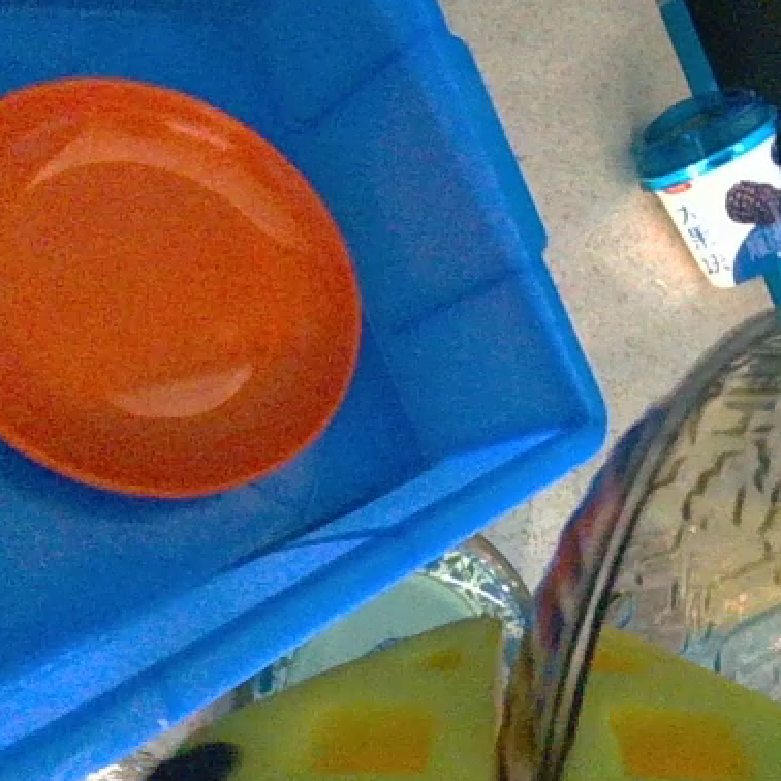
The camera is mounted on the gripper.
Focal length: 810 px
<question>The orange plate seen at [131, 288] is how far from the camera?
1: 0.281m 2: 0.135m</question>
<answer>1</answer>
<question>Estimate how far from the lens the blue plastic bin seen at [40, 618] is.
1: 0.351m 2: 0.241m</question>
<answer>2</answer>
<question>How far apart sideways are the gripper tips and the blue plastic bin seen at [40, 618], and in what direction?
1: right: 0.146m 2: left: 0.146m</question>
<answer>2</answer>
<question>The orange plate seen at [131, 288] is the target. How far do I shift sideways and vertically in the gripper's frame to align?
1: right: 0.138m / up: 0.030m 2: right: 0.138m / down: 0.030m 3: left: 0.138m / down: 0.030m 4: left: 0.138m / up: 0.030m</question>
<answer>3</answer>
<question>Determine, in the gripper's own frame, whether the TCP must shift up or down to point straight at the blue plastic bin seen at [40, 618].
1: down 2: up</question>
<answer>1</answer>
